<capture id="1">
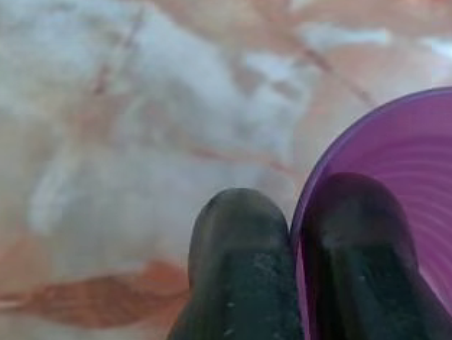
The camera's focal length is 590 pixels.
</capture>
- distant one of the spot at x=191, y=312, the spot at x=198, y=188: spot at x=198, y=188
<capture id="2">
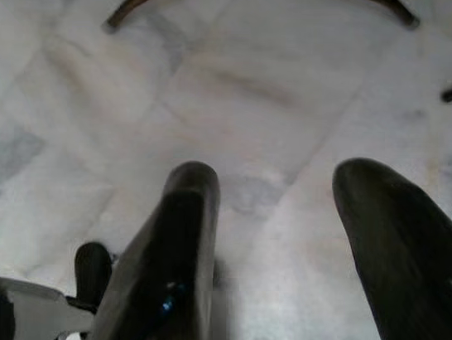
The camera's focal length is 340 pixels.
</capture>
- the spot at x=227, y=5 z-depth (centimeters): 69.8
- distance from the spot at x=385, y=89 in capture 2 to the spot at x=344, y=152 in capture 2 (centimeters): 15.4
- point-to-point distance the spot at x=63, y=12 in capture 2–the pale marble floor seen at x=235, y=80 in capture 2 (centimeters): 41.2
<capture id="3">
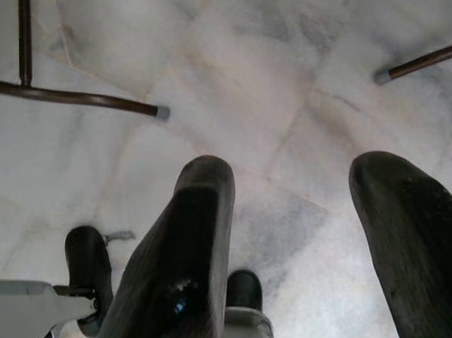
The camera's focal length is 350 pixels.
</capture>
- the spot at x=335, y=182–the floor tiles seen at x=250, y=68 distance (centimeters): 27.5
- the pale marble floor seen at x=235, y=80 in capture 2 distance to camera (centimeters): 67.5
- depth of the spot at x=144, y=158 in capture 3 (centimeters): 66.8
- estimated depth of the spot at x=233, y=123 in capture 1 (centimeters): 20.9
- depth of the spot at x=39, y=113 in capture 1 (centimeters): 20.4
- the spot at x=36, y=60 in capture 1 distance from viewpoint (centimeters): 21.4
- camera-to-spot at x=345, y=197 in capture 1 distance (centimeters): 9.0
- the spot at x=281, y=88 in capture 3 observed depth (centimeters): 66.5
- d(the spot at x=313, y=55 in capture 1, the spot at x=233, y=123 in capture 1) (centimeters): 4.6
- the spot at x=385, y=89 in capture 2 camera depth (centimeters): 66.2
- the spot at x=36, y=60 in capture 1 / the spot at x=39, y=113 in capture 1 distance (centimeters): 2.3
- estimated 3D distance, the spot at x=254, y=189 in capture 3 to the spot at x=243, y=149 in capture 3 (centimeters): 7.9
